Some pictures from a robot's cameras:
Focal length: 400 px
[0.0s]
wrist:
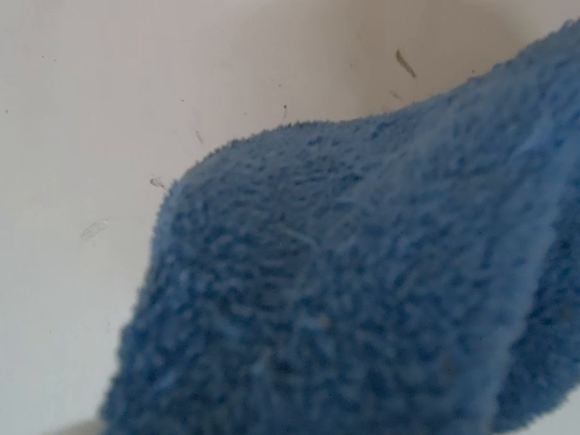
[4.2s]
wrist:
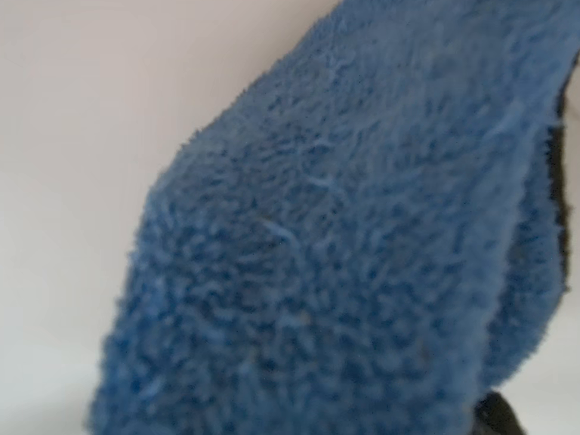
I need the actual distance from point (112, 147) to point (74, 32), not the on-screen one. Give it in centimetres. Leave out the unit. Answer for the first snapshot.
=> 5.9
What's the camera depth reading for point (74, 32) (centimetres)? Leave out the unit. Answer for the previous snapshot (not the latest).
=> 19.6
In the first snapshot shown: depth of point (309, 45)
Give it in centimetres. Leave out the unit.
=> 17.8
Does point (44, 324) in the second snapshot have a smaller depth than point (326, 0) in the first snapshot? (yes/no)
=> yes
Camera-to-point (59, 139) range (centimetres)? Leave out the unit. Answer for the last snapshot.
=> 13.7
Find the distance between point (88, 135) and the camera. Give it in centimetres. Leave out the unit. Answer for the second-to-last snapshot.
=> 18.9
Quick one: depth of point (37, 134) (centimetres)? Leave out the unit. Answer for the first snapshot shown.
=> 19.3
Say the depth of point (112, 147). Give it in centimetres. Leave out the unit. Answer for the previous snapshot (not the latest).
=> 18.6
